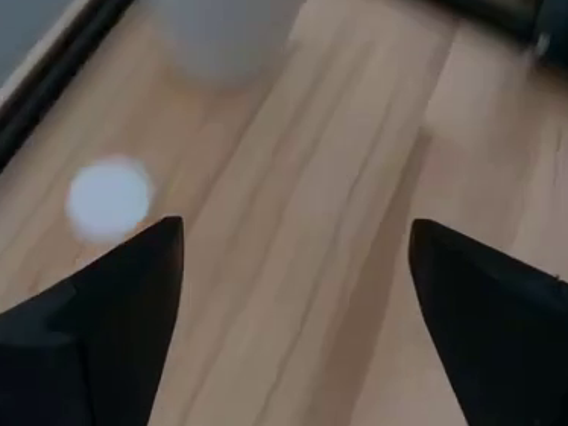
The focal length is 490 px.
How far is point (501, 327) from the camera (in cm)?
7.4
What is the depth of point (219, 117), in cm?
36.4
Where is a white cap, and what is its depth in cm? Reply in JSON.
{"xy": [111, 190], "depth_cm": 26.6}
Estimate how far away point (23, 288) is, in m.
0.30
